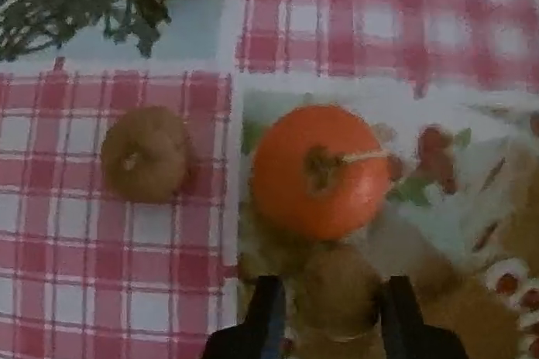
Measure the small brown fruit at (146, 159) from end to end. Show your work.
Physical span ≈ 2.6 cm
Endpoints: (146, 106), (146, 202)
Span in the image = 202 − 106 = 96 px
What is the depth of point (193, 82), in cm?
14.6
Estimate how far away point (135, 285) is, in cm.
13.0
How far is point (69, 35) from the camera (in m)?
0.144
